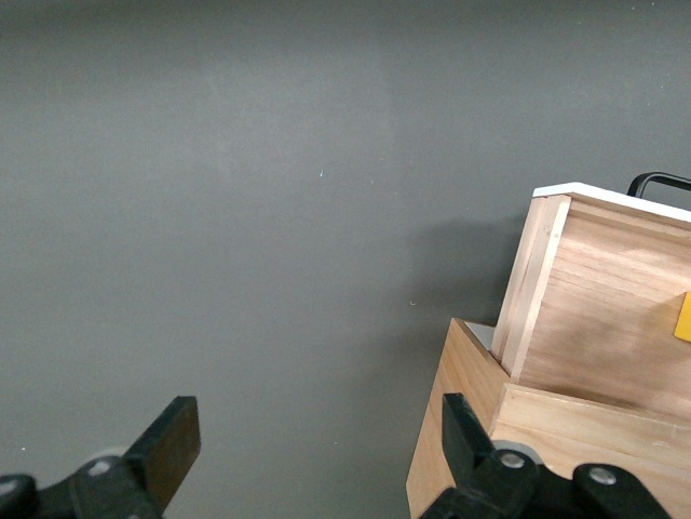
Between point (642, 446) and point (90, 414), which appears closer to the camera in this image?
point (642, 446)

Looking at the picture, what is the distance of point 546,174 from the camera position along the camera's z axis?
0.523 metres

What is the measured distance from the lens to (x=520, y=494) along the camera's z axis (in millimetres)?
93

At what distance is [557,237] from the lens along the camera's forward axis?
37.0 centimetres

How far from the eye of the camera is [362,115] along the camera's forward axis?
51.5cm

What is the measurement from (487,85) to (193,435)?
19.90 inches

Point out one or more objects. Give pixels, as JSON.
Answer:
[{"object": "block", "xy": [682, 316]}]

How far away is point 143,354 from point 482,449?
568mm

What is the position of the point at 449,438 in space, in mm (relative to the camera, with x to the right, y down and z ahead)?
(34, 59, 140)

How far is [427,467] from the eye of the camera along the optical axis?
520 millimetres

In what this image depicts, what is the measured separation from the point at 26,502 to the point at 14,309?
61.0cm

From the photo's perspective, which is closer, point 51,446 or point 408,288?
point 408,288

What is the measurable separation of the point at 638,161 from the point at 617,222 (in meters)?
0.173

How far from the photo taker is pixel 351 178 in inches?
20.82

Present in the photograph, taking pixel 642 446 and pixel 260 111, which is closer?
pixel 642 446

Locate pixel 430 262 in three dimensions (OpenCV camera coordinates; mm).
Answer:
(106, -3, 545)

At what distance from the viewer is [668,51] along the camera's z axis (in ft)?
1.624

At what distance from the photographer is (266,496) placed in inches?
24.05
